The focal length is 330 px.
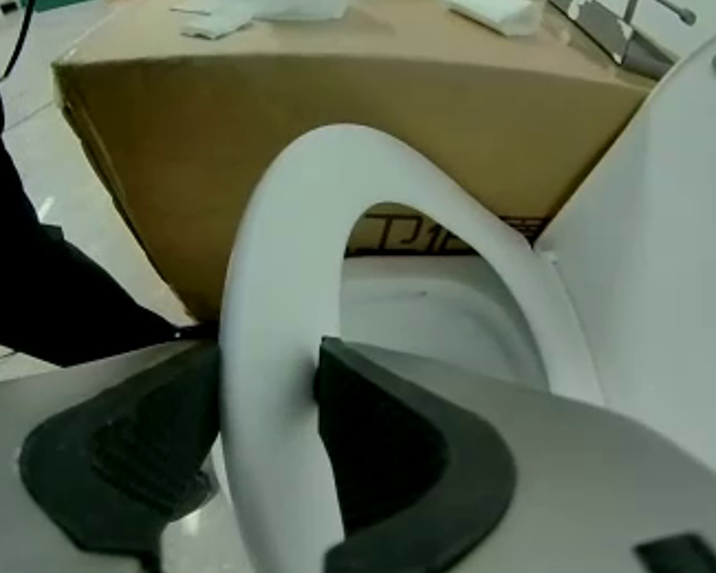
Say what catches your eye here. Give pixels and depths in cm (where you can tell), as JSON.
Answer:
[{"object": "toilet seat", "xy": [291, 278]}, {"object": "cardboard box", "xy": [223, 109], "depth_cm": 23.5}, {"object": "bowl", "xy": [454, 325], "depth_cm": 48.3}]

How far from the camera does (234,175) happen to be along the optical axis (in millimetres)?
310

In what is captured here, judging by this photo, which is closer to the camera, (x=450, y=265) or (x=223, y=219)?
(x=223, y=219)

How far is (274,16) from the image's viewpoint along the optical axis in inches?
9.77

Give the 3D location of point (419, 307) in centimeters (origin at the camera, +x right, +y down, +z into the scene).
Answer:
(8.3, 2.9, 47.6)

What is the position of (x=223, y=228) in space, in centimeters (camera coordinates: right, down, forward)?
(-16.7, -6.8, 39.1)

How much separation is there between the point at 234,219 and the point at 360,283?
17.7cm

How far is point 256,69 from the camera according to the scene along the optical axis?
8.16 inches

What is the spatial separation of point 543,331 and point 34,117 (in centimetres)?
192.6

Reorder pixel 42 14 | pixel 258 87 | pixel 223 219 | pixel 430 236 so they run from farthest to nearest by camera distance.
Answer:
pixel 42 14
pixel 430 236
pixel 223 219
pixel 258 87

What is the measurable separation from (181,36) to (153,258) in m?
0.35

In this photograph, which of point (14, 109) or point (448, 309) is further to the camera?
point (14, 109)

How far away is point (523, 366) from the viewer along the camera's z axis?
43.7 centimetres

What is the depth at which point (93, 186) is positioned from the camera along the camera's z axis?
2.749 ft

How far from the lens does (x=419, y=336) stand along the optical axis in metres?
0.48

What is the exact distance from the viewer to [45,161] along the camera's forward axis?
2.745 feet

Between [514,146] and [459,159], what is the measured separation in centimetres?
5.9

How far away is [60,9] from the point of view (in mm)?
1566
